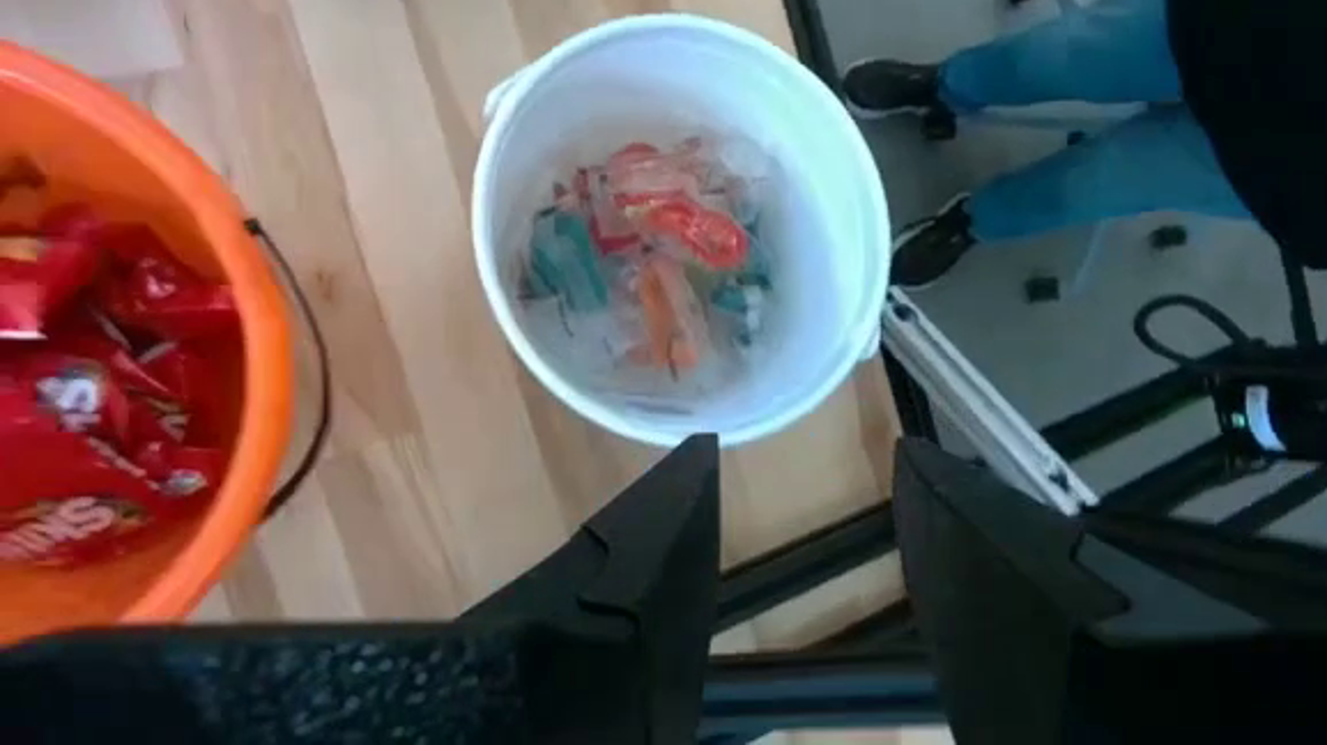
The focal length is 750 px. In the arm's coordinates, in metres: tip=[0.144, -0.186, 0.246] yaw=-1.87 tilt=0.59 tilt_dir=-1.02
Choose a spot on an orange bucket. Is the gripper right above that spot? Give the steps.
Orange bucket: at (95, 143)
Spot straight below the gripper: (599, 432)
Offset right in the picture ≈ -0.132 m
Offset up in the picture ≈ 0.076 m
Picture right, in the arm's axes = (cos(yaw), sin(yaw)) = (cos(-1.87), sin(-1.87)) = (-0.295, -0.956)
Picture up, in the arm's axes = (-sin(yaw), cos(yaw)) = (0.956, -0.295)
Move = offset right × picture right + offset up × picture up = -0.132 × (-0.295, -0.956) + 0.076 × (0.956, -0.295) = (0.112, 0.104) m
New position = tip + move = (0.144, -0.186) + (0.112, 0.104) = (0.256, -0.082) m
Distance to move = √(0.112² + 0.104²) = 0.153 m
Lined up (within 0.02 m)? 0.153 ≥ 0.02, so no
